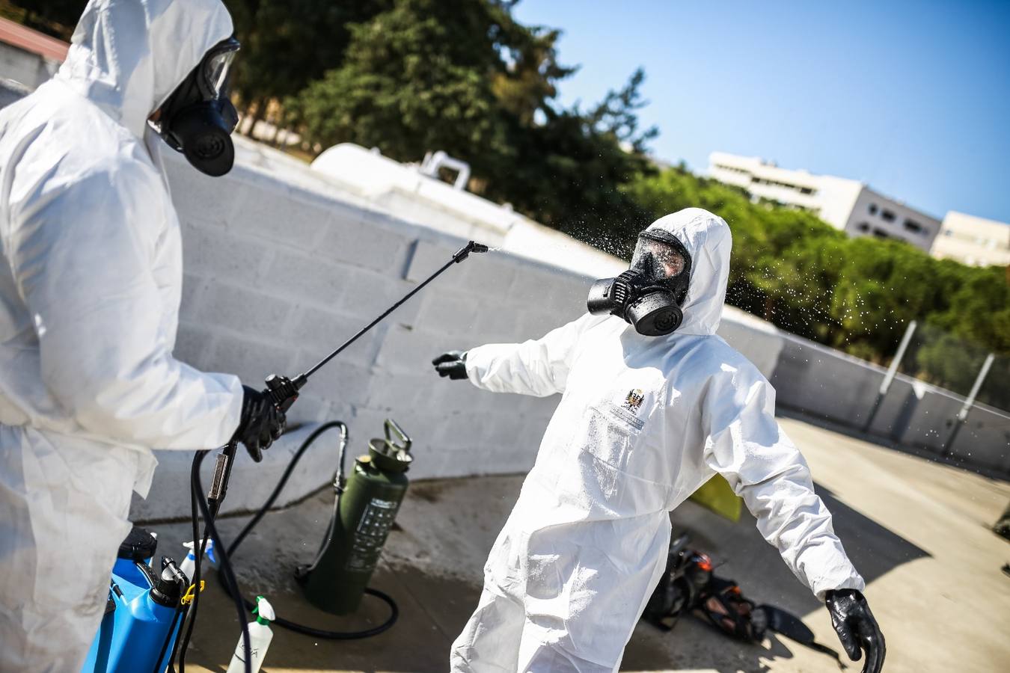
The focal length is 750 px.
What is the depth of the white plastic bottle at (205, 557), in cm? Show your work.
Edges: (191, 541), (191, 581)
True size ~ 11.8 cm
Apparent size = 581 - 541 = 40 px
Distance from the camera = focal length * true size / apparent size = 750 * 11.8 / 40 = 221.2 cm
